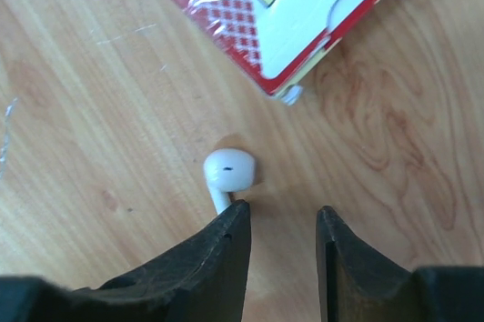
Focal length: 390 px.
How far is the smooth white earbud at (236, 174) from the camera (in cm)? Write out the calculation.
Actual size ~ 1.9 cm
Opposite edges: (208, 185), (255, 168)
Size in the image = sqrt((255 - 208)**2 + (185 - 168)**2) = 50 px
Depth = focal length * actual size / size in the image = 390 * 1.9 / 50 = 14.8 cm
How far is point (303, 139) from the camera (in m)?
0.14
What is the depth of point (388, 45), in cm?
12.8
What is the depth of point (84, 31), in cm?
13.0
